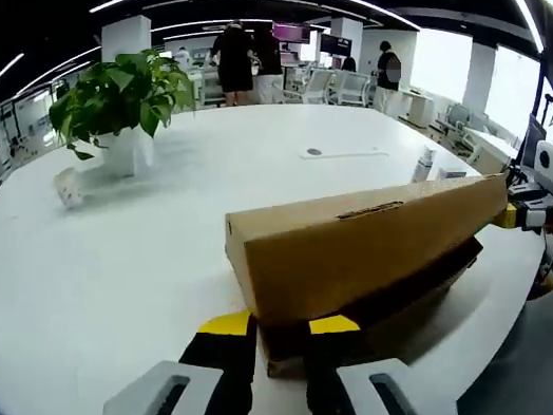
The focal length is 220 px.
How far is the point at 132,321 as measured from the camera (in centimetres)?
20.4

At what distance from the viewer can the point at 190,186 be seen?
0.431 metres

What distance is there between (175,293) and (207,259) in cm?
6.7

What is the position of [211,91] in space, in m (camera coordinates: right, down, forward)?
(-0.898, -1.602, 2.693)

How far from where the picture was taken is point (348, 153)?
0.584 m

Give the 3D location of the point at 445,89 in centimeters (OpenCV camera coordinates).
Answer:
(376.3, -268.5, 337.9)

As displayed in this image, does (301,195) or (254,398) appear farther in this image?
(301,195)

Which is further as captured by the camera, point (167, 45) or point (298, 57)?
point (167, 45)

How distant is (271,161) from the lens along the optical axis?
1.722ft

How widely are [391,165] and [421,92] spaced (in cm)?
534.4

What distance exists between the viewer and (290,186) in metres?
0.439

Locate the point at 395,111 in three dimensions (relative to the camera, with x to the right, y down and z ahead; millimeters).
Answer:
(2187, -1796, 3443)

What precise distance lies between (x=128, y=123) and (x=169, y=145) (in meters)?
0.238

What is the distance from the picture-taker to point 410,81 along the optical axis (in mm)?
4205

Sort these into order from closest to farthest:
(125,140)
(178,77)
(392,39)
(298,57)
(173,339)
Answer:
(173,339) → (125,140) → (178,77) → (298,57) → (392,39)

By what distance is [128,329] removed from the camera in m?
0.194

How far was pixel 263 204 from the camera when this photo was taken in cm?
39.0

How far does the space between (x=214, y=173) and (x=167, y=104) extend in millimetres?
203

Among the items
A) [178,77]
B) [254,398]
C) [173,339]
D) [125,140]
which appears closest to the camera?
[254,398]

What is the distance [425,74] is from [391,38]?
1.611 meters

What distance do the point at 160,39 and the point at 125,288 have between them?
703.6 centimetres

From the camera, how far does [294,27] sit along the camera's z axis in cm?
252.7

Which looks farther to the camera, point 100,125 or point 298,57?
point 298,57
